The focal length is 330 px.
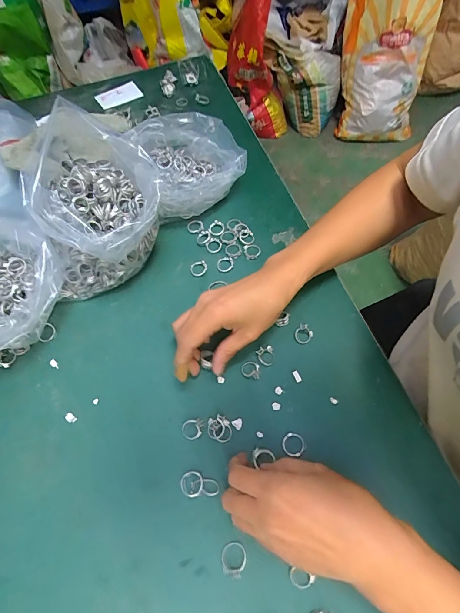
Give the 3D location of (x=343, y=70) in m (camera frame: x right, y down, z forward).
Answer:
(0.524, -1.091, 1.539)

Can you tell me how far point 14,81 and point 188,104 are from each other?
109.8 centimetres

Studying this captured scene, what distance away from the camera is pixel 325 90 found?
5.106 ft

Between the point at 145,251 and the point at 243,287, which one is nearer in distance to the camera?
the point at 243,287

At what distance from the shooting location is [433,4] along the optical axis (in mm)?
1296

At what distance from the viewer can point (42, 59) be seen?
48.07 inches

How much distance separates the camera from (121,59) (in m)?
1.432

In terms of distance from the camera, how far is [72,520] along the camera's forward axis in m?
0.293

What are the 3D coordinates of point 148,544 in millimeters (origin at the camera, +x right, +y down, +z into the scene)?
(-70, 202, 283)

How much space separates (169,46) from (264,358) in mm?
1401

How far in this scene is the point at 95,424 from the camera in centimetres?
32.9

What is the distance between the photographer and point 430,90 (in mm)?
1737

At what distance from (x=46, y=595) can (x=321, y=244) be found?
385 millimetres

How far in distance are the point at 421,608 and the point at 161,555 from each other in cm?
19.2

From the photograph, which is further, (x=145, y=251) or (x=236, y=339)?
(x=145, y=251)

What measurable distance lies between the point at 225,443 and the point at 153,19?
1525mm

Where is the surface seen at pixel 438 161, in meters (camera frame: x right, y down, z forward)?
(0.182, -0.126, 0.291)

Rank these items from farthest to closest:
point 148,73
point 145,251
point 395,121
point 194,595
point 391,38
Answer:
point 395,121, point 391,38, point 148,73, point 145,251, point 194,595

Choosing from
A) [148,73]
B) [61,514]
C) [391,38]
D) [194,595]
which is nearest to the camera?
[194,595]

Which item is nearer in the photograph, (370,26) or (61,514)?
(61,514)

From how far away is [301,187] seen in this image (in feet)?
5.145

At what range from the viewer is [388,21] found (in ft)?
4.355

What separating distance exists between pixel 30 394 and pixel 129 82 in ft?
1.863
